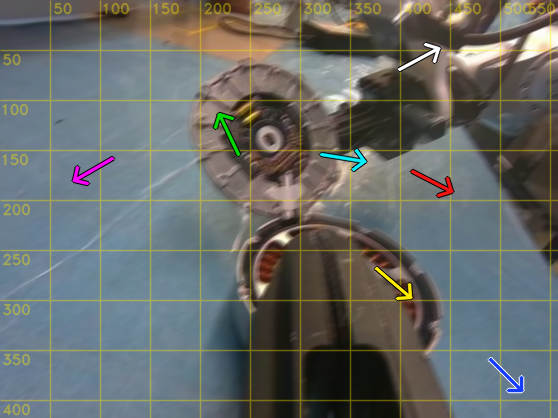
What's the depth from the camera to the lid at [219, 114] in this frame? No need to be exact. 18 cm
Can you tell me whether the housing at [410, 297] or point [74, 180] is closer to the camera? the housing at [410, 297]
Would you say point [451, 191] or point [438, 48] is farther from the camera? point [451, 191]
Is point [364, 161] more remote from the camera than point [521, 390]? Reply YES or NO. YES
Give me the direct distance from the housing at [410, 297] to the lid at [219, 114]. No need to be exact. 13 cm
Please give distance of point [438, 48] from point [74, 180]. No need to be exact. 26 cm
